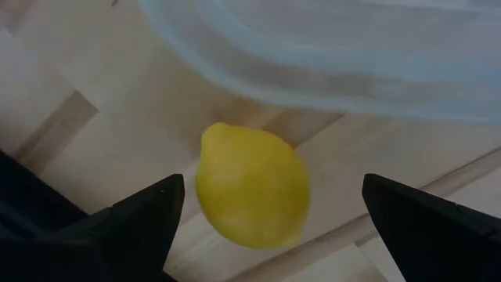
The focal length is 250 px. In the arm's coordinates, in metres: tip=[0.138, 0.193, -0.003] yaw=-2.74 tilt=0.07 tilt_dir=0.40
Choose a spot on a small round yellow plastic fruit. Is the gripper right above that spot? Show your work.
Small round yellow plastic fruit: pixel (253, 186)
Going straight down, the gripper lands at: (275, 187)
Offset right in the picture ≈ -0.009 m
Offset up in the picture ≈ 0.004 m
Picture right, in the arm's axes = (cos(yaw), sin(yaw)) = (cos(-2.74), sin(-2.74)) = (-0.920, -0.391)
Picture up, in the arm's axes = (-sin(yaw), cos(yaw)) = (0.391, -0.920)
Move = offset right × picture right + offset up × picture up = -0.009 × (-0.920, -0.391) + 0.004 × (0.391, -0.920) = (0.010, 0.000) m
Goal = tip + move = (0.138, 0.193) + (0.010, 0.000) = (0.148, 0.193) m
Distance to move = √(0.010² + 0.000²) = 0.010 m
Lined up (within 0.02 m)? 0.010 < 0.02, so yes
